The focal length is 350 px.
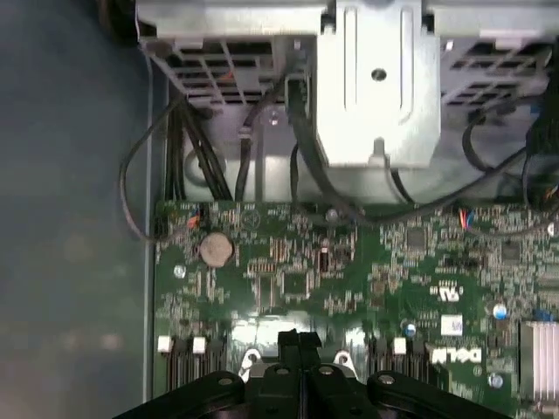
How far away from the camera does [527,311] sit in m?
0.21

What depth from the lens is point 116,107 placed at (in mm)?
169

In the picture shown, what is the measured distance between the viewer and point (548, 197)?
208mm

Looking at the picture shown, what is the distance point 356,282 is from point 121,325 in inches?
5.37

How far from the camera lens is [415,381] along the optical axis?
10.7 centimetres

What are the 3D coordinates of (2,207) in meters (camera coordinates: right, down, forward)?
(-0.079, -0.002, 0.098)

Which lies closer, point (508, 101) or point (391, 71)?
point (391, 71)

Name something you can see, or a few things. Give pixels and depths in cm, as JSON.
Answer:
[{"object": "motherboard", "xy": [288, 263], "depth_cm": 21.6}]

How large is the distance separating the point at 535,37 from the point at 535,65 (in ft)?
0.10

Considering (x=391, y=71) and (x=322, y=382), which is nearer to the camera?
(x=322, y=382)

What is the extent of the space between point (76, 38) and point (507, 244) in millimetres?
250

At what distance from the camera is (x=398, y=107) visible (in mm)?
133

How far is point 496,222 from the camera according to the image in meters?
0.21

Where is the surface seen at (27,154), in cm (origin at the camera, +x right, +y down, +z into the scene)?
(-7.9, -1.9, 10.7)

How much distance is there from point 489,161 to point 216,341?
209mm

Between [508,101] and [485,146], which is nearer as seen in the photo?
[508,101]

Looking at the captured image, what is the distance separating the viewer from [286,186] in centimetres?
23.0

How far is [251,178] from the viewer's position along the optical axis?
23.3cm
